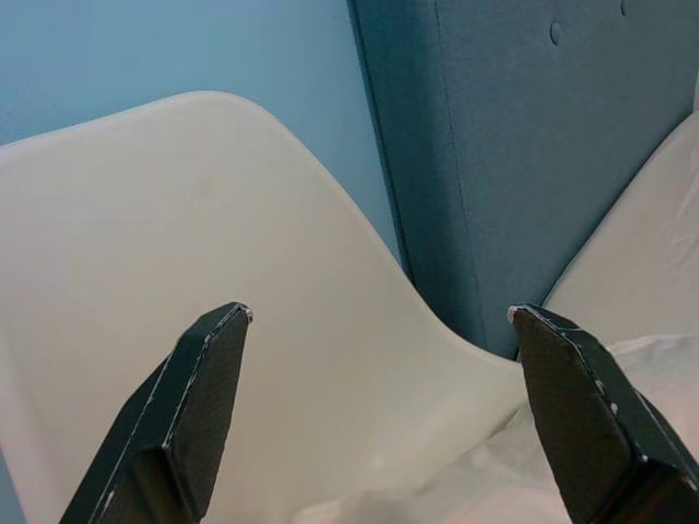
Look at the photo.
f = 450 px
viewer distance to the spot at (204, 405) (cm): 8.0
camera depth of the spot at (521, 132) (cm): 47.3
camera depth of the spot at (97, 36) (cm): 29.4
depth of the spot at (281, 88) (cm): 39.0
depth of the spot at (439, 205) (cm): 47.6
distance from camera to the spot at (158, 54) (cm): 31.9
